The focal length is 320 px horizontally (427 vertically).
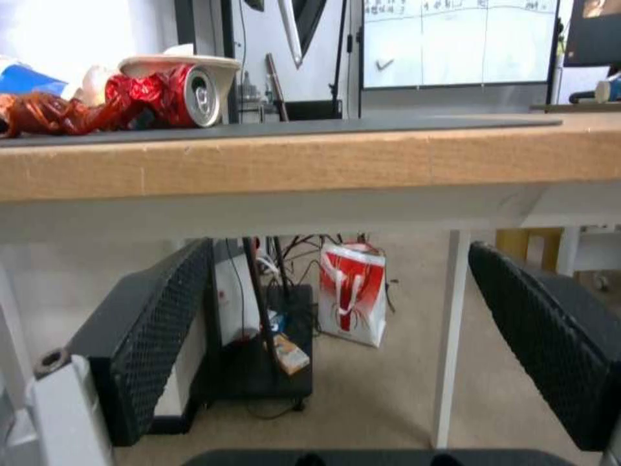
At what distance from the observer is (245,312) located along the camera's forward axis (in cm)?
118.2

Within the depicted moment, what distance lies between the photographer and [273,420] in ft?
3.479

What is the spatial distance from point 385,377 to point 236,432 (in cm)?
57.0

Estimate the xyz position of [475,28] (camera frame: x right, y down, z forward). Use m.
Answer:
(1.228, -1.161, 2.357)

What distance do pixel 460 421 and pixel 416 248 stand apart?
142.1cm

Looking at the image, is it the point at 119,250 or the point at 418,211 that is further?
the point at 119,250

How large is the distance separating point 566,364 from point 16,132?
1.334ft

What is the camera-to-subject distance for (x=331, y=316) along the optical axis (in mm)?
1417

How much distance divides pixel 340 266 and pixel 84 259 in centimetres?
91.2

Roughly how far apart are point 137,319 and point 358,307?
1307 mm

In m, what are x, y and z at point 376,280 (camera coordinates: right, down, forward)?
(0.266, 0.145, 1.311)

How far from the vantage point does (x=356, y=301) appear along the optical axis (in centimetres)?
133.9

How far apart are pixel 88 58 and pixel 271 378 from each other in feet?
2.886

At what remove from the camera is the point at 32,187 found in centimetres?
17.0

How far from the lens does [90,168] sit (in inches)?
6.57

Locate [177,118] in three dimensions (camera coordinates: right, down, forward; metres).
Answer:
(-0.156, -0.101, 0.364)

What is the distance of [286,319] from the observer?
1.404m

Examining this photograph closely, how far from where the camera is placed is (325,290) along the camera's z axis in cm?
141.9

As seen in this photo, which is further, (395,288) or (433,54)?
(433,54)

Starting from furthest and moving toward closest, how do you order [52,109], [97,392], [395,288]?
[395,288]
[52,109]
[97,392]

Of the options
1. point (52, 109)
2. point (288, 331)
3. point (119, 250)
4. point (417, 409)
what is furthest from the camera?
point (288, 331)

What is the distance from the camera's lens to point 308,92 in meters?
2.720

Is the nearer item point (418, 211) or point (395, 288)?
point (418, 211)
